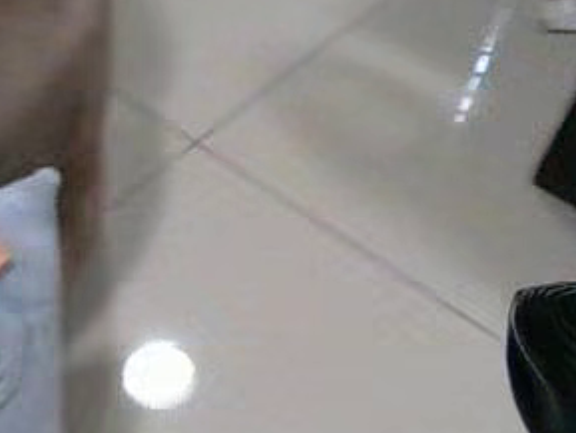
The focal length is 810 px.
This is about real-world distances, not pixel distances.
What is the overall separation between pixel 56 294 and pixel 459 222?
1.910ft

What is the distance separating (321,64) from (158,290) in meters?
0.44

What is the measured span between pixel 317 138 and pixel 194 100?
0.17 m

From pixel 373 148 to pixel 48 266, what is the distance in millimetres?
618

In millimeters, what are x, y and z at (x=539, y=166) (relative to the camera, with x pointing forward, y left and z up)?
(996, -288, 57)

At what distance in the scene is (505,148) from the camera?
1.05m

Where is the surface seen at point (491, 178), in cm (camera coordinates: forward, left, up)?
(101.3, -23.8, 4.4)

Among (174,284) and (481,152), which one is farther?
(481,152)

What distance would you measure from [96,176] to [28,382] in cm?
30.3

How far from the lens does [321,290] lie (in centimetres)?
87.4

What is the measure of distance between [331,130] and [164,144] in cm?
21.1

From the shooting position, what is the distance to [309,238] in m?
0.92

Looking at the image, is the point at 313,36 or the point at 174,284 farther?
the point at 313,36

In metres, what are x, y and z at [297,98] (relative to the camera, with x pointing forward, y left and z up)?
(1.073, -0.009, 0.152)

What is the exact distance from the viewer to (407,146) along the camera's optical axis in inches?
40.74

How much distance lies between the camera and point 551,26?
1227mm

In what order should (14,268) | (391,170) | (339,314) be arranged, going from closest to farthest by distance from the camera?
1. (14,268)
2. (339,314)
3. (391,170)

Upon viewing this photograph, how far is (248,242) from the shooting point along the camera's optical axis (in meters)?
0.91

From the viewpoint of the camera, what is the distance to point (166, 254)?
881 millimetres

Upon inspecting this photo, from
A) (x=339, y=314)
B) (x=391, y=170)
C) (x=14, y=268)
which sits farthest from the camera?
(x=391, y=170)

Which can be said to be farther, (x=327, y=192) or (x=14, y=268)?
(x=327, y=192)

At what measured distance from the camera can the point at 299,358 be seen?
2.678 feet

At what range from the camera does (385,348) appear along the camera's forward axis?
0.84 metres
